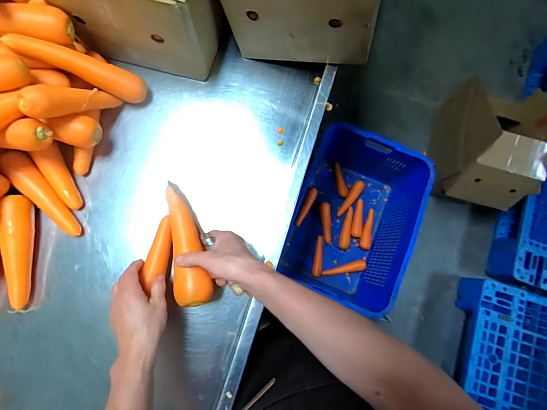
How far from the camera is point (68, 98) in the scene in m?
0.45

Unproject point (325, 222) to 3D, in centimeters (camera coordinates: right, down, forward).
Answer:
(22.6, 7.5, 130.8)

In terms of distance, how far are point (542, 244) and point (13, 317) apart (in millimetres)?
1845

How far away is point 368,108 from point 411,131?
0.861ft

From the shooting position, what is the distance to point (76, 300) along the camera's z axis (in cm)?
50.6

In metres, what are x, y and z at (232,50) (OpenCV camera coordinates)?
(-0.082, -0.311, 0.600)

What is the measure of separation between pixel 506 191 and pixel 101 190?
1.37 meters

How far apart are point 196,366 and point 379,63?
1683 mm

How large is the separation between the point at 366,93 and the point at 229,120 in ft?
4.37

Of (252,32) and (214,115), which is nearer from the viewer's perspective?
(252,32)

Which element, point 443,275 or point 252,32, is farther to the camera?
point 443,275

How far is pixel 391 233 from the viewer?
1.24 metres

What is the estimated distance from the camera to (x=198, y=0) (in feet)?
1.47

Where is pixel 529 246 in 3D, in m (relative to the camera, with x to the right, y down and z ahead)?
(1.128, 0.181, 1.317)

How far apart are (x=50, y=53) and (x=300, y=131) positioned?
421 mm

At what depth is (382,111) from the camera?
5.367ft

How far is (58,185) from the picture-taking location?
518 mm

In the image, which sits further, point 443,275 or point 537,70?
point 537,70

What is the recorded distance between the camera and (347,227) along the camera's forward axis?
1.31m

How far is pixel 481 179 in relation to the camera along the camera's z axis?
113.6 cm

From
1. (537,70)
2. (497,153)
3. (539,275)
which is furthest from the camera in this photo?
(537,70)

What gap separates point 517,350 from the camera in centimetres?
121.0

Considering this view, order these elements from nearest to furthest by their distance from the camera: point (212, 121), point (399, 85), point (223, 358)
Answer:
1. point (223, 358)
2. point (212, 121)
3. point (399, 85)
